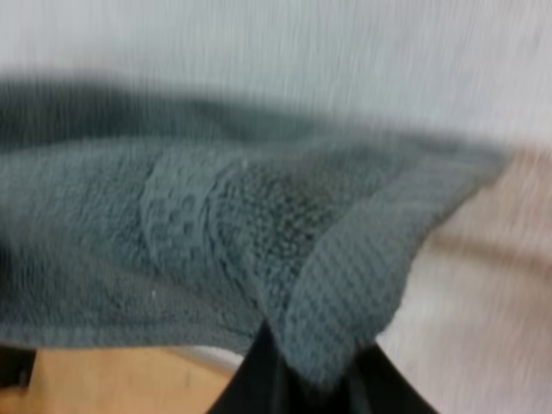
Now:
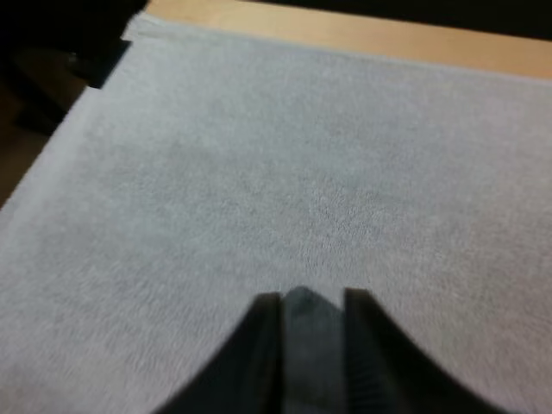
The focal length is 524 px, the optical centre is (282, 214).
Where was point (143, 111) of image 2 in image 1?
out of view
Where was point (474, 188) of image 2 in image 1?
out of view
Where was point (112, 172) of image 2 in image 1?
out of view
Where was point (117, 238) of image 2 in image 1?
out of view
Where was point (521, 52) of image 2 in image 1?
out of view
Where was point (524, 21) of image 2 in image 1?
out of view
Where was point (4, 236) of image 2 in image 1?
out of view
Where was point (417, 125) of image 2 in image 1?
out of view
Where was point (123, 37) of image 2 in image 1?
out of view
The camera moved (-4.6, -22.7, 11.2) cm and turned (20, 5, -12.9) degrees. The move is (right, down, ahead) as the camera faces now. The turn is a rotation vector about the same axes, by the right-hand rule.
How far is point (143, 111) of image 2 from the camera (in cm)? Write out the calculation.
Same point in image 1: out of view, so can't triangulate
Estimated depth ≈ 54.0 cm
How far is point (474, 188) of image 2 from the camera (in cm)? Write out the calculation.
Same point in image 1: out of view, so can't triangulate
Estimated depth ≈ 39.7 cm
